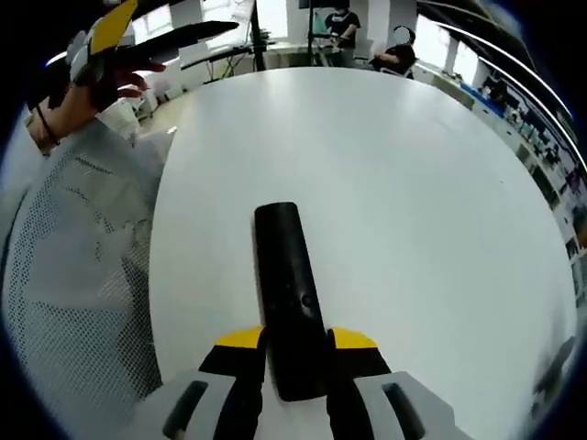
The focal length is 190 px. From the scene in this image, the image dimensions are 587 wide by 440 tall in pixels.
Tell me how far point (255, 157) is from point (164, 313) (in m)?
0.195

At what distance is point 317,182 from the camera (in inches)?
7.60

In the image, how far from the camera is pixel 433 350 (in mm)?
107

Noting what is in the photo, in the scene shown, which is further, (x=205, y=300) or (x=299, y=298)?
(x=205, y=300)

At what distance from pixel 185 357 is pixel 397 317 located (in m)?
0.168

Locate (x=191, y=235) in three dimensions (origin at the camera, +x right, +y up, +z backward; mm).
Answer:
(-98, 0, -165)

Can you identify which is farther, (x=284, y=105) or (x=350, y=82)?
(x=350, y=82)

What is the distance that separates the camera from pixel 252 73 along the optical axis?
480mm

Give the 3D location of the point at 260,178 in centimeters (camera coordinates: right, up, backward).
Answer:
(-3.8, 6.0, -19.9)

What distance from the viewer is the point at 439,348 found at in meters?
0.106

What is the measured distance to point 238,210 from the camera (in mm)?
178

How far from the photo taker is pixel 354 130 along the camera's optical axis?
24.9cm

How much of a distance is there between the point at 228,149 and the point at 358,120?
0.211 m

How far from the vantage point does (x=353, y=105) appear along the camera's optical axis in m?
0.302

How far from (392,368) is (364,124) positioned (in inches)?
12.69

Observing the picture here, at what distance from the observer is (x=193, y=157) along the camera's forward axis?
8.95 inches

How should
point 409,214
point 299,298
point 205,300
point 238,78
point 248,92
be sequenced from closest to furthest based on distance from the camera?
point 299,298
point 205,300
point 409,214
point 248,92
point 238,78

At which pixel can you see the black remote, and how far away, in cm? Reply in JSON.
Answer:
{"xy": [286, 284], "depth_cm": 11.8}
